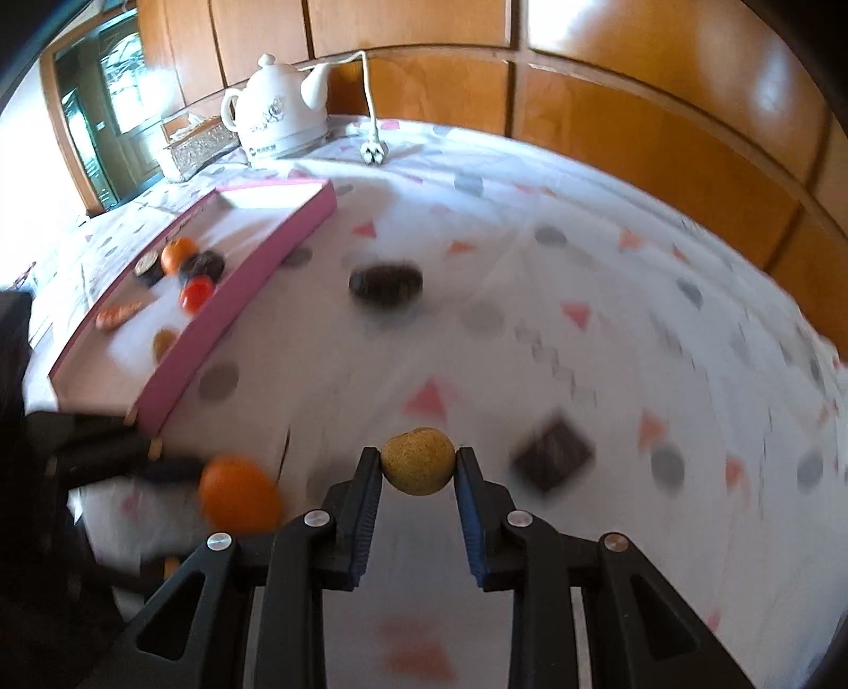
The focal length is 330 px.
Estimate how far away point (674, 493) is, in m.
0.134
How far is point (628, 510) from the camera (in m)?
0.134
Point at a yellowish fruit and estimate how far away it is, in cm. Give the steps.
Location: (417, 462)
Opposite edges: (383, 475), (455, 451)
Size in the image = √((455 − 383)² + (475 − 451)²) = 76 px
Actual size ≈ 2.6 cm
Depth = focal length × actual size ÷ size in the image = 330 × 2.6 ÷ 76 = 11.3 cm
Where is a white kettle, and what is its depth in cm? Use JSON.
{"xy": [279, 114], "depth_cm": 33.7}
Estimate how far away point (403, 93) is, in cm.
36.0
